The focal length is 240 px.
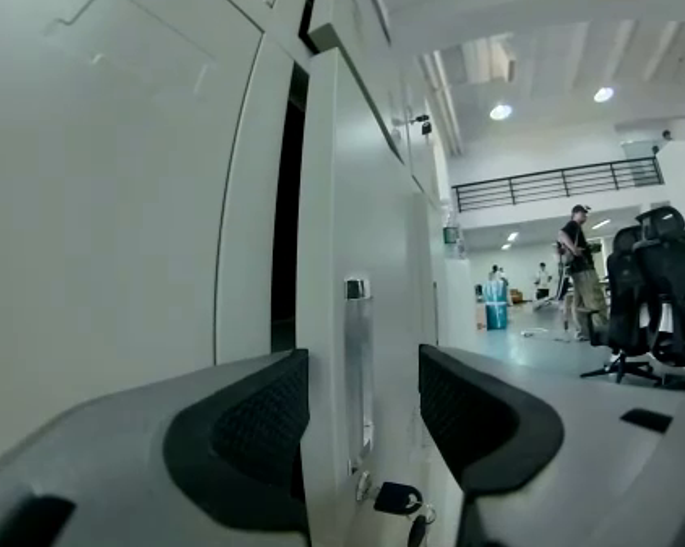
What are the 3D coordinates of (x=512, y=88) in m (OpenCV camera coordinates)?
(3.343, -3.521, 3.308)

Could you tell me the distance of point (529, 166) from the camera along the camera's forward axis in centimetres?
439.2

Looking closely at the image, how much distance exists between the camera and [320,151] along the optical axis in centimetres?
12.4

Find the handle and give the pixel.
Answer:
(356, 366)

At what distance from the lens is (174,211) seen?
0.253 feet

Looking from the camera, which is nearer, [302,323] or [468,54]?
[302,323]

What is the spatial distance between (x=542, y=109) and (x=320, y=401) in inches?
258.73

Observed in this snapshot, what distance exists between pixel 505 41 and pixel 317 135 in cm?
496.9

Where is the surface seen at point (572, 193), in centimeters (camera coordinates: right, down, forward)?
(511.6, -156.9, 397.3)

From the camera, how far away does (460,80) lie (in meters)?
3.456

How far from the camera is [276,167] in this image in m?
0.121

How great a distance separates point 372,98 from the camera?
0.205 meters

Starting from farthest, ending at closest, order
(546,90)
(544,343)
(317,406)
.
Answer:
(546,90) > (544,343) > (317,406)

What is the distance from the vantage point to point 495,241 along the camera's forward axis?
5242mm

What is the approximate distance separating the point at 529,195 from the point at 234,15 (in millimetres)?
6438

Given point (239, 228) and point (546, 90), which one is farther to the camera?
point (546, 90)

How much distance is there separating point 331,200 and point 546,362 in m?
2.886

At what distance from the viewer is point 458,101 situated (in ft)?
13.155
